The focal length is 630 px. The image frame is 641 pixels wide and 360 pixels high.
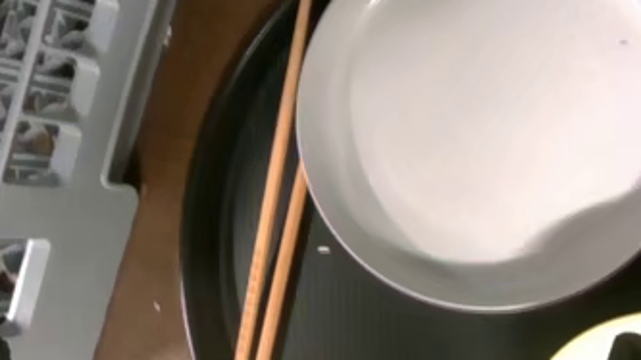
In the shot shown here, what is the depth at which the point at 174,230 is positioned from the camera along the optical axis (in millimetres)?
404

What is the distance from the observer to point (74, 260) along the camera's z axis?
392 millimetres

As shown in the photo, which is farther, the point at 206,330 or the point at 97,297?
the point at 97,297

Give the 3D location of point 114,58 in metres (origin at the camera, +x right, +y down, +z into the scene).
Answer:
(-0.123, -0.073, 0.365)

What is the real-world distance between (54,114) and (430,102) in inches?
8.27

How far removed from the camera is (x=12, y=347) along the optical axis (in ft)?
1.23

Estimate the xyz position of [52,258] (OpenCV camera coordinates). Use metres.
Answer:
(-0.163, 0.048, 0.378)

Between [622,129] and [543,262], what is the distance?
0.07m

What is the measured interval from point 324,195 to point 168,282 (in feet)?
0.46

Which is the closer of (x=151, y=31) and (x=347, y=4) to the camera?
(x=347, y=4)

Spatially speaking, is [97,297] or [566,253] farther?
[97,297]

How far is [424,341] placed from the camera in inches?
12.45

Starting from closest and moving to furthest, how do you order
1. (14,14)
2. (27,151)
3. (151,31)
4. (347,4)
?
(347,4) → (27,151) → (151,31) → (14,14)

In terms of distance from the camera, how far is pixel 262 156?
36.8cm

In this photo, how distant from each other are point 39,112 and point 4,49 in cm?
17.2

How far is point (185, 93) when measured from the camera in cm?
40.5

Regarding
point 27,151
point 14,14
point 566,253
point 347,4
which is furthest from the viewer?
point 14,14

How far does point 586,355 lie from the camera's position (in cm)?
23.7

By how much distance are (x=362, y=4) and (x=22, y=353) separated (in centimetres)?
28.9

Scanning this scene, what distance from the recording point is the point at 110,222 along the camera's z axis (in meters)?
0.41

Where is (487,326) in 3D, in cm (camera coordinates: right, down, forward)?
(7.8, 6.8, 30.1)

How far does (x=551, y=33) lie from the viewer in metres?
0.29

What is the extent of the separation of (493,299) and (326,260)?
9.6 centimetres
